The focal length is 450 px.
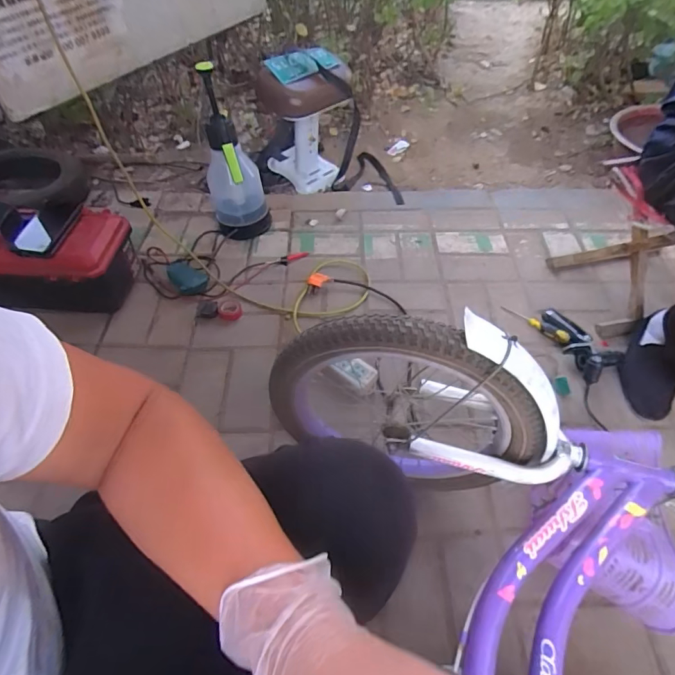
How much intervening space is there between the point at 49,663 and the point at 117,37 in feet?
3.950

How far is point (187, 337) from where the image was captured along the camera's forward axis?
1017 mm

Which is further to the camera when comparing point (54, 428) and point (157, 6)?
point (157, 6)

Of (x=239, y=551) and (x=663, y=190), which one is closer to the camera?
(x=239, y=551)

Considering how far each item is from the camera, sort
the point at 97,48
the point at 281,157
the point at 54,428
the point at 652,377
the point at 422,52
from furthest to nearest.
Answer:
1. the point at 422,52
2. the point at 281,157
3. the point at 97,48
4. the point at 652,377
5. the point at 54,428

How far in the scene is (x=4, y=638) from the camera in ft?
0.929

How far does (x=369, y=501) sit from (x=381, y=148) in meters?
1.440

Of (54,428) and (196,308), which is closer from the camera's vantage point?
(54,428)

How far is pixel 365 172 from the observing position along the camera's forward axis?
56.13 inches

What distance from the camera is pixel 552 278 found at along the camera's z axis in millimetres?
1095

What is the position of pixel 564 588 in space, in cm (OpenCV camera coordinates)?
(27.0, 29.8, 53.0)

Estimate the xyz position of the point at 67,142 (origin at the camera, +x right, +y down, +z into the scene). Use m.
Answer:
(-0.908, -0.658, 1.508)

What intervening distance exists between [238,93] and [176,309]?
101.6cm

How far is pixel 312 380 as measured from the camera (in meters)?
0.937

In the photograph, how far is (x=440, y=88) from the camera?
1.764 meters

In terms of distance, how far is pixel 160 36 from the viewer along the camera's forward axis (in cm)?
107.8

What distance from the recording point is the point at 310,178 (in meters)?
1.383

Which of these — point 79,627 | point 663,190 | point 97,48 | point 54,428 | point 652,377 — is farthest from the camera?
point 97,48

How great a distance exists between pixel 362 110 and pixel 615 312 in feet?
3.704

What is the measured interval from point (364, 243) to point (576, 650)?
0.939m

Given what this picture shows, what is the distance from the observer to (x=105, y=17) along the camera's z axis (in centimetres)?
99.3

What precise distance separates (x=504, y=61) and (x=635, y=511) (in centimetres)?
203.0

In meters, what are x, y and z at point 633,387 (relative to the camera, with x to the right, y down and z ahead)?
(0.599, 0.102, 0.899)
